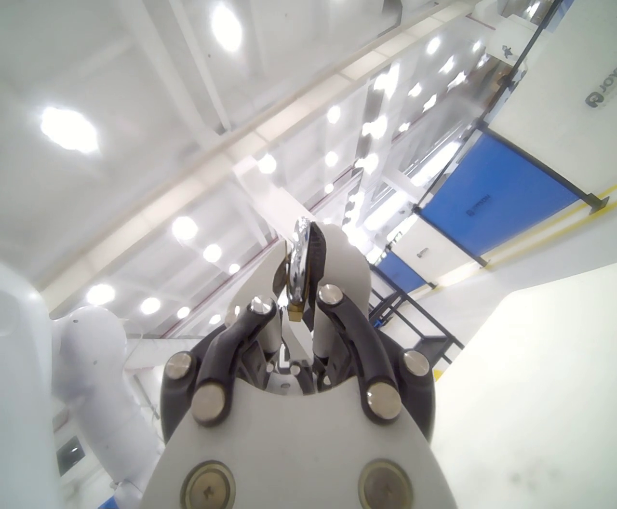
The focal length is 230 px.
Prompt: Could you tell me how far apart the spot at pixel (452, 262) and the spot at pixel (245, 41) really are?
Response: 374 cm

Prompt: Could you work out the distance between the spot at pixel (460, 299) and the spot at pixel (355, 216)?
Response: 320 cm

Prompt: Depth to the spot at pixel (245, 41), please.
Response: 216 cm

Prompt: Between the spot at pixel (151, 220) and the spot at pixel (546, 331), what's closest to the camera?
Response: the spot at pixel (546, 331)

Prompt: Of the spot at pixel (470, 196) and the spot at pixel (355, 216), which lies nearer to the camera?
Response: the spot at pixel (470, 196)

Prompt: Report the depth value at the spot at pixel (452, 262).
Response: 334 cm

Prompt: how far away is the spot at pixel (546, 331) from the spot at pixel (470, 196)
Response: 258 cm

